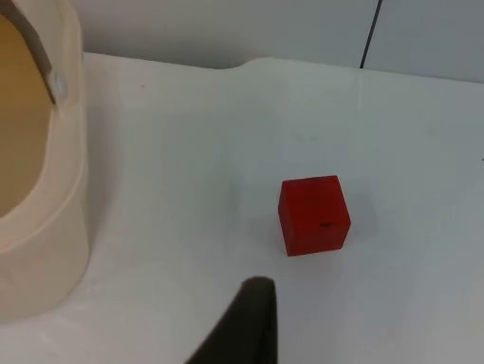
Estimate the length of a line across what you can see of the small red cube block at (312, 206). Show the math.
Real span ≈ 6.4 cm
Edge pixels: (308, 178), (319, 250)
Span in pixels = √((319 − 308)² + (250 − 178)²) = 73 px
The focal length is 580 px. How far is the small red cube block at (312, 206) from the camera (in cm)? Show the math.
Depth = focal length × real span ÷ span in pixels = 580 × 6.4 ÷ 73 = 50.8 cm
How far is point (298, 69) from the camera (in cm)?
65.3
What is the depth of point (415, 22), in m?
0.600
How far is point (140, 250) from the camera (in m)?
0.496
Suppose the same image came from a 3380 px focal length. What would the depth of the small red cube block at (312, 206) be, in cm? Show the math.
Depth = focal length × real span ÷ span in pixels = 3380 × 6.4 ÷ 73 = 296.3 cm
